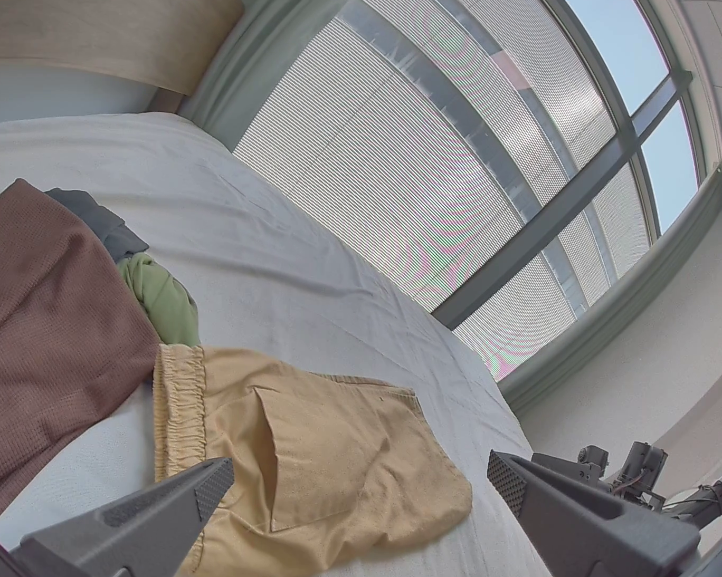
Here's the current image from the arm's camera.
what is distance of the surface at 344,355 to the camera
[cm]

about 47.5 cm

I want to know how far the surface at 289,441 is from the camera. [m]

about 0.191 m

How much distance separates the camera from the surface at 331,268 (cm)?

about 76.7 cm

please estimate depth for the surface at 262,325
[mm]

about 376 mm

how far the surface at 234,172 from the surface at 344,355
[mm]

about 686 mm

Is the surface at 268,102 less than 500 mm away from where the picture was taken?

no

